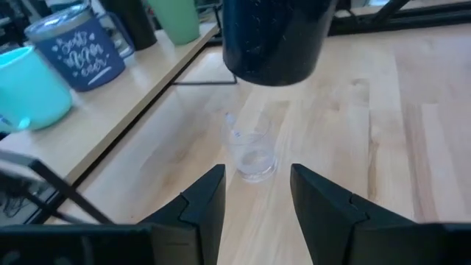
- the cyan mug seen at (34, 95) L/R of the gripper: left
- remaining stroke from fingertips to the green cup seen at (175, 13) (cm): 35
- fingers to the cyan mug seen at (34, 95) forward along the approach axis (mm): 207
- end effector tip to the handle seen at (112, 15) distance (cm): 43
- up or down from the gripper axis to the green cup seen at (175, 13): up
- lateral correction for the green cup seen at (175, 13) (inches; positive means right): -5
